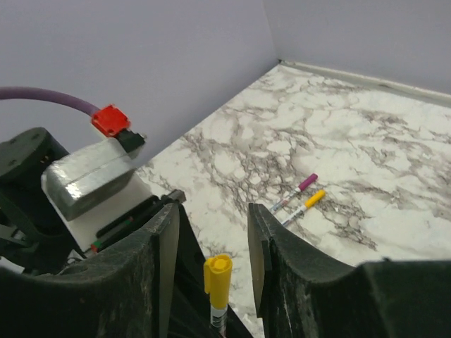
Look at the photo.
(1) From the viewpoint of someone facing the lens, which side is the yellow cap @ (218, 264) on when compared to the purple cap @ (310, 179), right or left? Return JSON.
Solution: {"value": "right"}
(2) In the camera image, which way does the gripper travel when it goes straight from the yellow cap @ (218, 264) over to the purple cap @ (310, 179): right or left? Return JSON.
Solution: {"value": "right"}
(3) If a torch held at the camera lights two identical objects, which ends up lit more weakly, the yellow cap @ (218, 264) or the purple cap @ (310, 179)? Return JSON.
Solution: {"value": "the purple cap"}
(4) Would the purple cap @ (310, 179) have a bigger row number than the yellow cap @ (218, 264) in an image array where row 0 is the top? Return JSON.
Solution: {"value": "no"}
